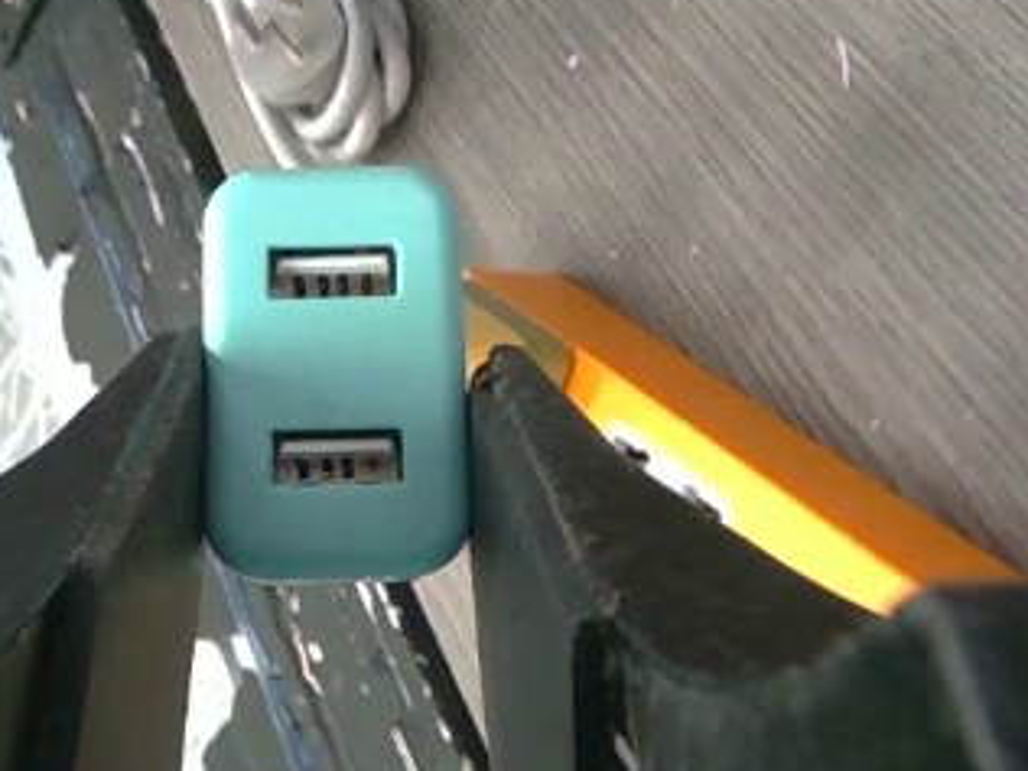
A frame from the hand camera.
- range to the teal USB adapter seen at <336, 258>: 5 inches
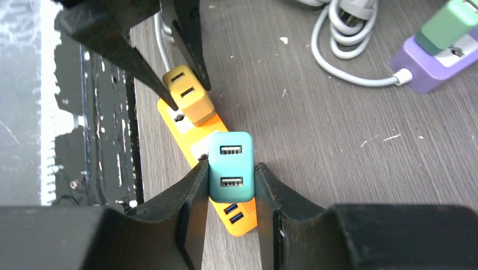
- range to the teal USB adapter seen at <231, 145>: 5 inches
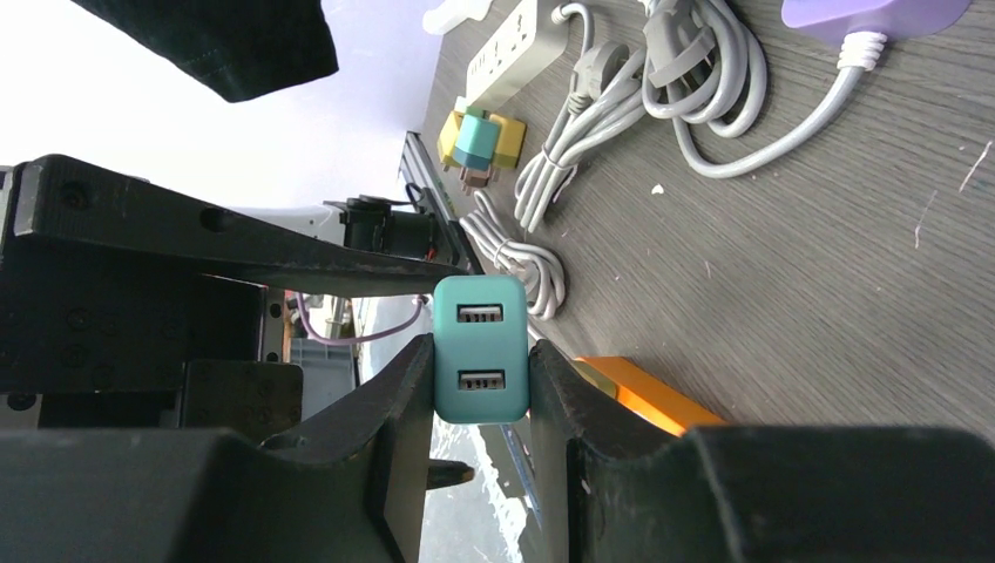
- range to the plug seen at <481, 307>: 5 inches
